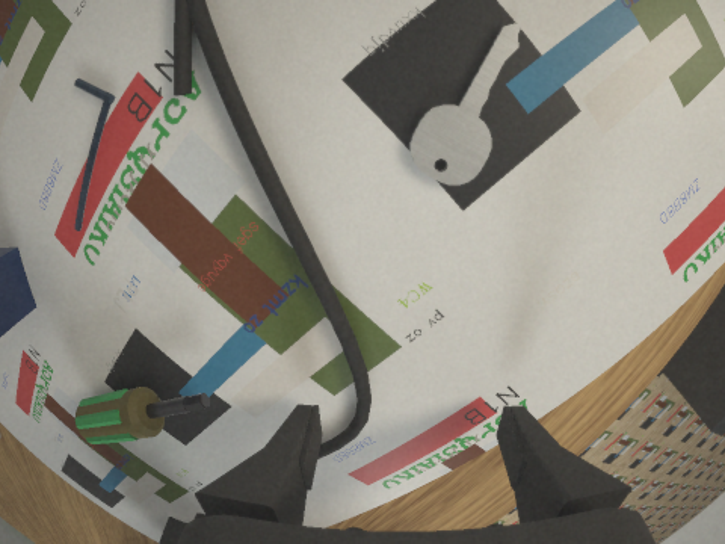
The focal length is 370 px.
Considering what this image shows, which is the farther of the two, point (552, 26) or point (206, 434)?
point (206, 434)

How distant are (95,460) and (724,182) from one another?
1.284 feet

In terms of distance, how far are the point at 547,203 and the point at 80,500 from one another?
431mm

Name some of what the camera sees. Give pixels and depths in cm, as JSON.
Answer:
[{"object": "hex key", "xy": [94, 145], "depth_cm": 10.3}, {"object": "screwdriver", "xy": [130, 414], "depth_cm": 13.1}]

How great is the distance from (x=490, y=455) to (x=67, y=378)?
233mm

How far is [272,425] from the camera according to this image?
15.6 cm

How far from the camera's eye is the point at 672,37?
0.08 metres

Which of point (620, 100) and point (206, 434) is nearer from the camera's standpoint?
point (620, 100)

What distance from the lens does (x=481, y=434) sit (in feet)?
0.51

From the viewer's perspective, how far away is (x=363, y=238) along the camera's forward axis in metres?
0.12

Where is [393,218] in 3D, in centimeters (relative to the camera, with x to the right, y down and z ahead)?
(1.0, -1.7, 11.4)

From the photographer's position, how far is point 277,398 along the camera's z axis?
0.486ft

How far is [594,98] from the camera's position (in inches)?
3.66

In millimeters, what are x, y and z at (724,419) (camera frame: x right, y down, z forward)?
(1317, 553, 810)

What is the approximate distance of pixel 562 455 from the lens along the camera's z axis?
0.10 metres

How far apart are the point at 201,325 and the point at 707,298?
0.23 m

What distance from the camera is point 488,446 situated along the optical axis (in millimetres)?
158
